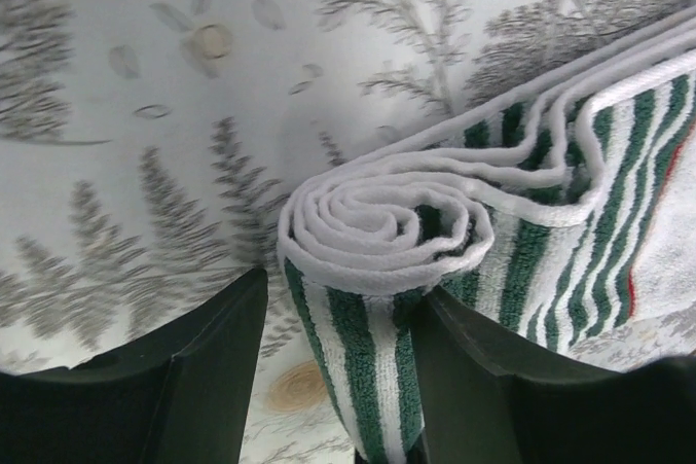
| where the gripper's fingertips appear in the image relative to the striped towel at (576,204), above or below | below |
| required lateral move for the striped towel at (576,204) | right |
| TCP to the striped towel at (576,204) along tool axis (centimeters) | 1.9 |
